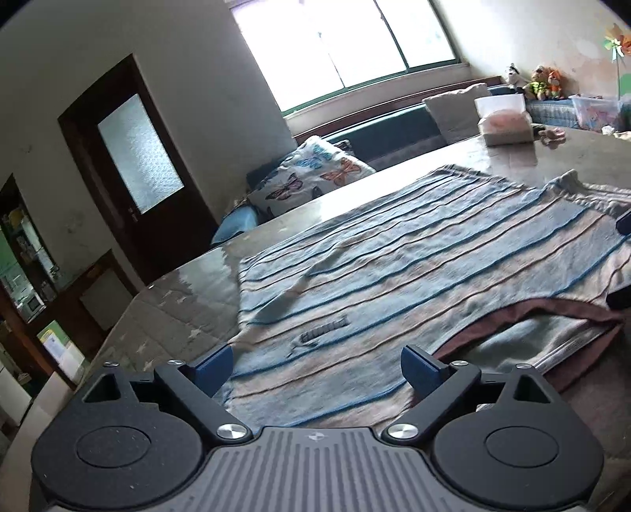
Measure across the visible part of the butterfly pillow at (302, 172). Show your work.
True span ≈ 66.2 cm
Opposite edges: (247, 198), (348, 152)
Span in the image = sqrt((348 - 247)^2 + (198 - 152)^2) = 111 px
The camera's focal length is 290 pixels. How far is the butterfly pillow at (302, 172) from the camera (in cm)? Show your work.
Distance = focal length * true span / span in the image = 290 * 66.2 / 111 = 173.0 cm
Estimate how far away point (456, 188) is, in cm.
39.1
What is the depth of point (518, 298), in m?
0.18
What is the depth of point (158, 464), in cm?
4.3
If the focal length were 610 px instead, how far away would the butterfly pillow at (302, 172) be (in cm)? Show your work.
Distance = focal length * true span / span in the image = 610 * 66.2 / 111 = 363.8 cm
